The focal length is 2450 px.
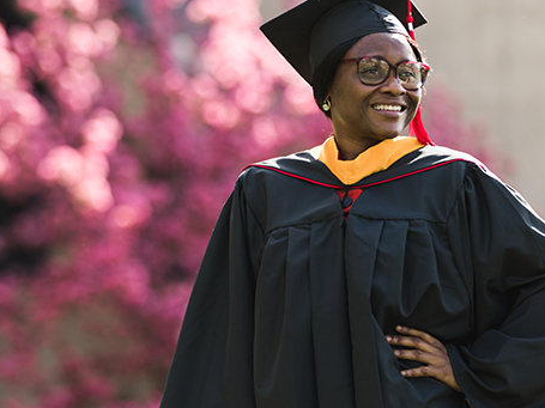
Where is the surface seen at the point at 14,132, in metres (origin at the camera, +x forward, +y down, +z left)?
(15.42, -0.45, 1.62)

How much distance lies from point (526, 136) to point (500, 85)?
0.48 meters

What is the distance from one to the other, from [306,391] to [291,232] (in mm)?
405

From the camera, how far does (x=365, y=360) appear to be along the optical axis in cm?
503

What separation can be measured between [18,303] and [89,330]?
2.13 ft

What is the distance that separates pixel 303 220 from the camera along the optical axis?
17.7ft

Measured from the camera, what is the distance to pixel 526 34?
727 inches

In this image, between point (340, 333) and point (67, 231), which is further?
point (67, 231)

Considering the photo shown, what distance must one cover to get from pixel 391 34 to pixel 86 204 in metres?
9.25

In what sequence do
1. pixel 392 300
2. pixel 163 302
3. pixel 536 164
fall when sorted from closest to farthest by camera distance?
pixel 392 300, pixel 163 302, pixel 536 164

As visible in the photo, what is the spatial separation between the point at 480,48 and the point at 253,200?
13012 millimetres

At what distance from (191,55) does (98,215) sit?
2.28m

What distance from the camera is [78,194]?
14.6 m

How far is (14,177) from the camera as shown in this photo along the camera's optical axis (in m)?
15.4

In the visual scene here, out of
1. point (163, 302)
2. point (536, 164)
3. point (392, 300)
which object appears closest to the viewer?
point (392, 300)

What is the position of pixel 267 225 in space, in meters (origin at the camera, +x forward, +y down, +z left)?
(5.57, 0.05, 0.01)

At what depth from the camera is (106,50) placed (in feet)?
53.5

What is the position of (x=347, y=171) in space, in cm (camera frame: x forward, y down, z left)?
(545, -7, -17)

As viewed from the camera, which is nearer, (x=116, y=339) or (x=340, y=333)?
(x=340, y=333)

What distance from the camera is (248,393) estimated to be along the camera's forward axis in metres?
5.37

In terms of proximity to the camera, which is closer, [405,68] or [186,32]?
[405,68]

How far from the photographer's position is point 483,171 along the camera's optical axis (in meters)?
5.32

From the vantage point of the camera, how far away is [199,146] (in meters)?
15.7
